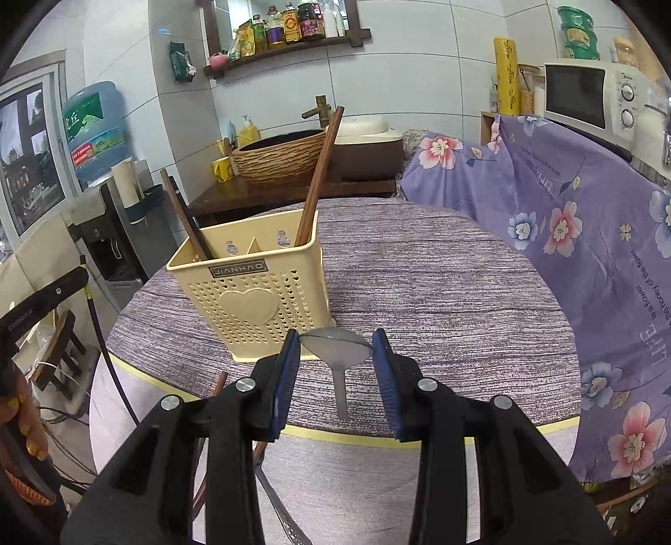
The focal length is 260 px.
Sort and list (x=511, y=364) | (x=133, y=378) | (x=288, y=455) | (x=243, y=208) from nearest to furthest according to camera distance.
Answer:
(x=288, y=455) < (x=511, y=364) < (x=133, y=378) < (x=243, y=208)

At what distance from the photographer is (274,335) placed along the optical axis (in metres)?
0.261

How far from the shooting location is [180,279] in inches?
8.15

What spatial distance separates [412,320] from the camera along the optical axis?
1.014 feet

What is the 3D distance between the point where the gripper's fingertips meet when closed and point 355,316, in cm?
20.3

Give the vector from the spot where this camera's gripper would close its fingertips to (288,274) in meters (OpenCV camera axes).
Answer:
(-0.040, -0.033, 0.076)

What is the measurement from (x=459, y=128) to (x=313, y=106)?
68.8 centimetres

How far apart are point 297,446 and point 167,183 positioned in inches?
11.75

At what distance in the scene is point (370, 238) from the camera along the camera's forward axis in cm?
47.2

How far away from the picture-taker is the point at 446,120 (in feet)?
3.186

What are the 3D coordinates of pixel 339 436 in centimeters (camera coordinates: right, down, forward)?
(0.3, 15.8, 21.0)

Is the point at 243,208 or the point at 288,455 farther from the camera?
the point at 243,208

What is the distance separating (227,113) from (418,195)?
1.006 m

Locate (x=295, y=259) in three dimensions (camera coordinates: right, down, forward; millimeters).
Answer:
(-31, -9, 195)

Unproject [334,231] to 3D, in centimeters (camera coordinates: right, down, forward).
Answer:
(-0.3, -7.9, 51.3)

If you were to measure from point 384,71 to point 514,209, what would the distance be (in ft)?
2.582

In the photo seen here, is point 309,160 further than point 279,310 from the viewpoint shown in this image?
Yes

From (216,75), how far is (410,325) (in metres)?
1.335

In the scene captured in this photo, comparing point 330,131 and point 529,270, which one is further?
point 529,270

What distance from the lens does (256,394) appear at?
0.238 ft

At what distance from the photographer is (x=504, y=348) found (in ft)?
0.795

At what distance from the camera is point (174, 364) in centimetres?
29.5

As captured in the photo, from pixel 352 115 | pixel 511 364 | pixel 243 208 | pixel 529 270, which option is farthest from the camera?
pixel 352 115

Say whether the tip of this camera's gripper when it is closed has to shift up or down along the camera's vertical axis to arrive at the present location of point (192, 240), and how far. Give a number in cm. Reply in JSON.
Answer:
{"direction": "up", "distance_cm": 6.9}

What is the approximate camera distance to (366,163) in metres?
0.697

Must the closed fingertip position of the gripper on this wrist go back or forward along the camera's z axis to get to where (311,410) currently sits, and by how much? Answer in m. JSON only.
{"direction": "forward", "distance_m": 0.107}

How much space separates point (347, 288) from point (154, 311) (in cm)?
36.2
